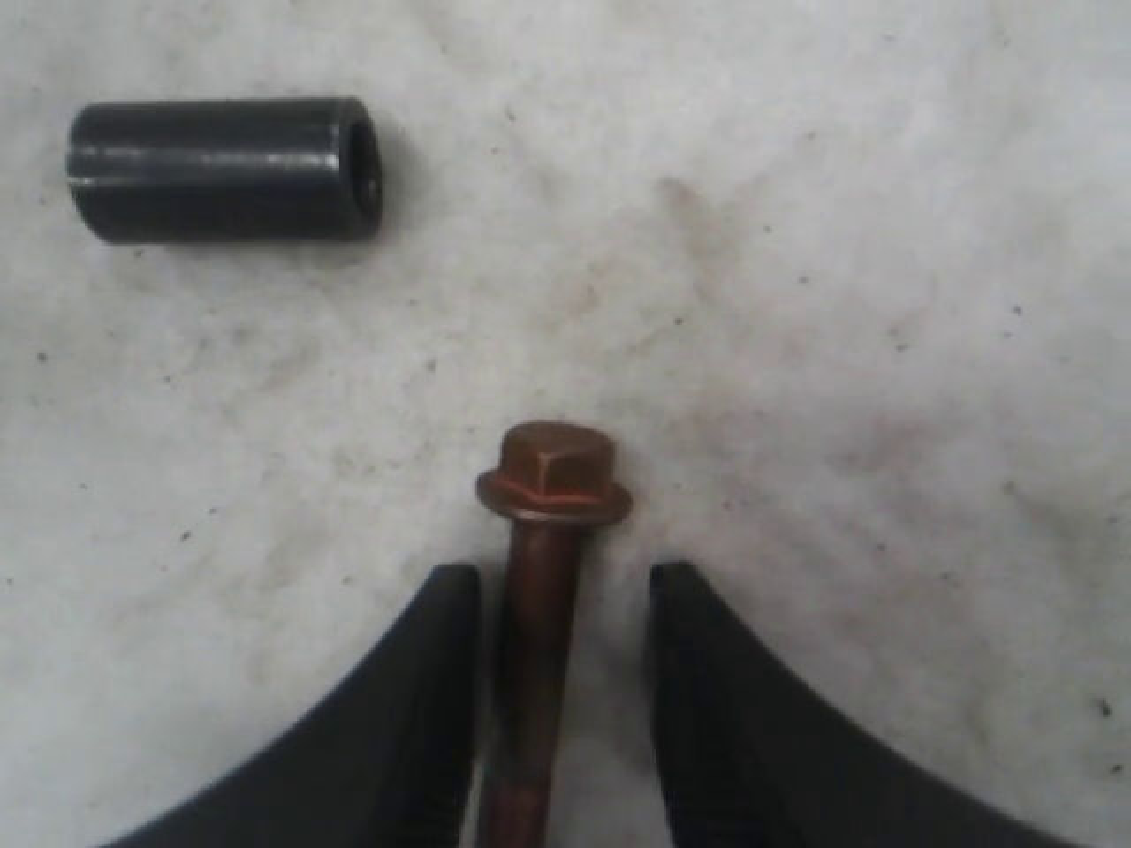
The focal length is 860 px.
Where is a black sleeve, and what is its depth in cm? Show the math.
Location: (221, 168)
Endpoints: (223, 102), (224, 241)
Span in the image = √((224 − 223)² + (241 − 102)²) = 139 px
Physical span ≈ 1.7 cm
Distance from the camera = focal length × physical span / span in the image = 860 × 1.7 / 139 = 10.5 cm
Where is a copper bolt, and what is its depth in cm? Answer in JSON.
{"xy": [550, 488], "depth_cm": 10.5}
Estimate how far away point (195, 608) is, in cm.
12.7
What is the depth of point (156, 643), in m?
0.13
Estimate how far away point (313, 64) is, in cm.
11.7
